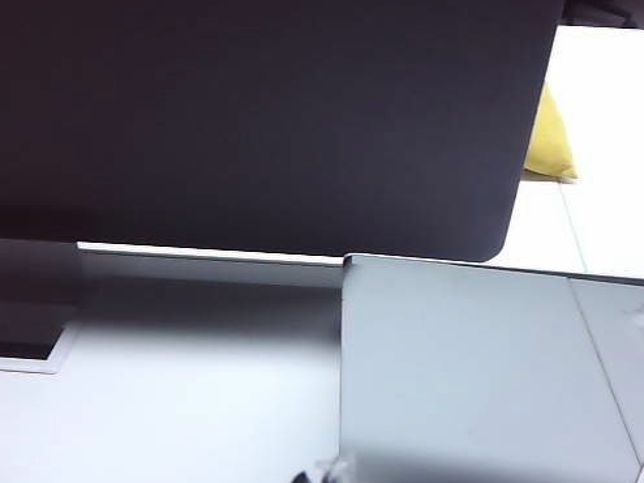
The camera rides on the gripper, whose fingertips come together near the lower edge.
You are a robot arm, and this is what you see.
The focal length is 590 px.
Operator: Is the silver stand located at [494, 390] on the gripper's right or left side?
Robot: Right, no doubt.
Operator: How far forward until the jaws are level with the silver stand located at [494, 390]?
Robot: Close to 0.192 metres.
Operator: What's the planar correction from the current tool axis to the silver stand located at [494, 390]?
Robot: You'd move 0.078 metres to the right and 0.174 metres down.
